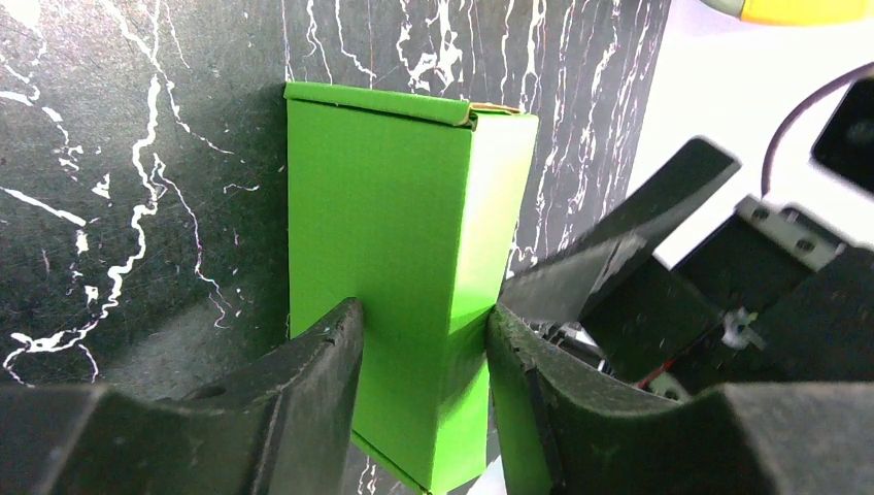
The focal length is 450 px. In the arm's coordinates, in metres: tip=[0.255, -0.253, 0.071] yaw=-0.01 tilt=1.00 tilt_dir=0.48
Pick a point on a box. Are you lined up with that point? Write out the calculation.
Box: at (410, 162)
Going straight down, the gripper lands at: (304, 255)
Error right in the picture: about -0.009 m, ignoring height (the point only appears right of the landing spot because of the viewpoint)
Error up in the picture: about 0.051 m
Picture right, in the arm's axes = (cos(yaw), sin(yaw)) = (cos(-0.01), sin(-0.01)) = (1.000, -0.010)
Picture up, in the arm's axes = (-sin(yaw), cos(yaw)) = (0.010, 1.000)
Move = error right * picture right + error up * picture up = -0.009 * (1.000, -0.010) + 0.051 * (0.010, 1.000) = (-0.008, 0.051) m
Target = tip + move = (0.255, -0.253) + (-0.008, 0.051) = (0.247, -0.202) m
Distance to move = sqrt((-0.008)^2 + 0.051^2) = 0.052 m
Lined up (within 0.02 m)? 0.052 >= 0.02, so no
